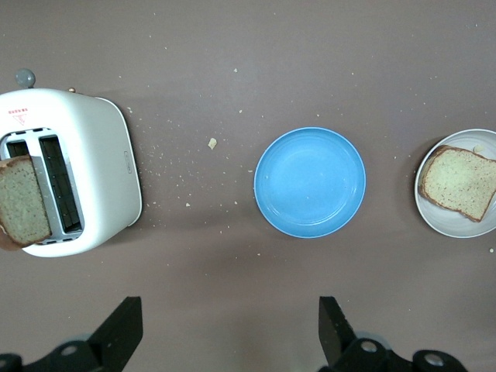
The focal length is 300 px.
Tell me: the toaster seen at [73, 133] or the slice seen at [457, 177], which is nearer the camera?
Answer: the toaster
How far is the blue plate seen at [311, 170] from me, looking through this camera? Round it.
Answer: about 0.55 m
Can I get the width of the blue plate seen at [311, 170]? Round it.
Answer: about 0.20 m
